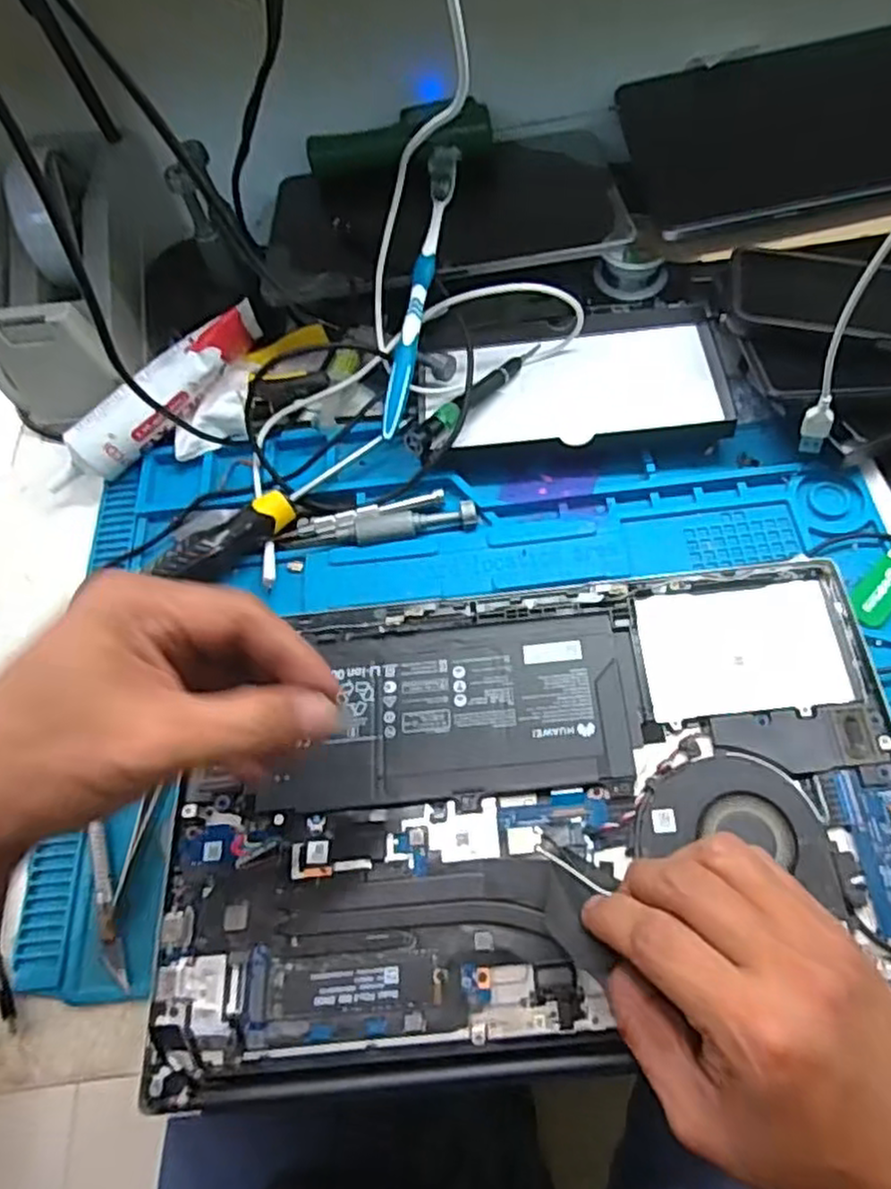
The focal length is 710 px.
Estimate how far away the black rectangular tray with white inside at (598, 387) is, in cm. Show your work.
Edges: (423, 404), (723, 366)
True size parallel to the image plane ≈ 19.9 cm
Size in pixels = √((723 − 423)² + (404 − 366)²) = 302 px
Depth = focal length × true size ÷ size in pixels = 710 × 19.9 ÷ 302 = 46.8 cm
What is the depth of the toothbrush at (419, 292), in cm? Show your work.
Edges: (447, 146), (393, 436)
True size parallel to the image plane ≈ 18.3 cm
Size in pixels = √((447 − 393)² + (436 − 146)²) = 295 px
Depth = focal length × true size ÷ size in pixels = 710 × 18.3 ÷ 295 = 44.0 cm
